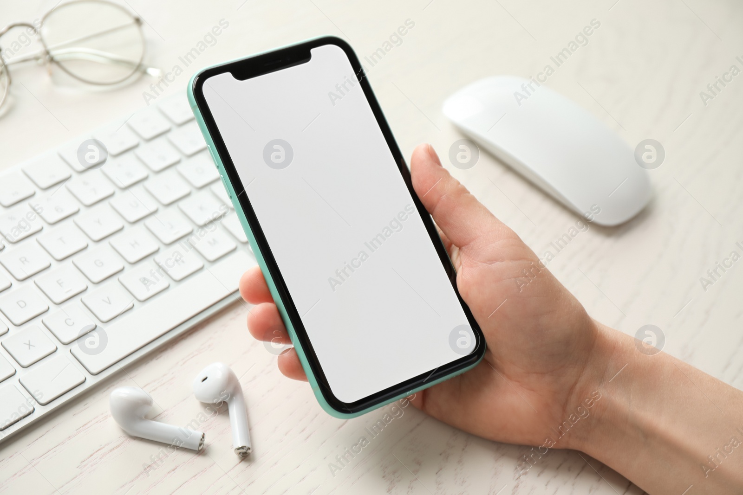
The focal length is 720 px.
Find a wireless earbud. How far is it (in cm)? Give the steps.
Position in the image: (229, 393)
Edge pixels: (208, 366), (250, 453)
Apparent span = √((250 − 208)² + (453 − 366)²) = 97 px
Physical span ≈ 3.8 cm
Depth = focal length × physical span ÷ apparent span = 720 × 3.8 ÷ 97 = 28.2 cm
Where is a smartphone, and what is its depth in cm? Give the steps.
Position in the image: (334, 224)
Edge pixels: (257, 55), (414, 390)
Apparent span = √((414 − 257)² + (390 − 55)²) = 370 px
Physical span ≈ 14.9 cm
Depth = focal length × physical span ÷ apparent span = 720 × 14.9 ÷ 370 = 29.0 cm
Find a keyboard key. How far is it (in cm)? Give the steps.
Position in the image: (167, 312)
Edge pixels: (82, 364), (252, 259)
Apparent span = √((252 − 82)² + (364 − 259)²) = 200 px
Physical span ≈ 8.4 cm
Depth = focal length × physical span ÷ apparent span = 720 × 8.4 ÷ 200 = 30.2 cm
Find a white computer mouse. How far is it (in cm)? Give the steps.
Position in the image: (553, 145)
Edge pixels: (461, 89), (646, 203)
Apparent span = √((646 − 461)² + (203 − 89)²) = 217 px
Physical span ≈ 10.4 cm
Depth = focal length × physical span ÷ apparent span = 720 × 10.4 ÷ 217 = 34.5 cm
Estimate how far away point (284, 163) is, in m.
0.292
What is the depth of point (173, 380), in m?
0.296
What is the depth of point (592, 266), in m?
0.338
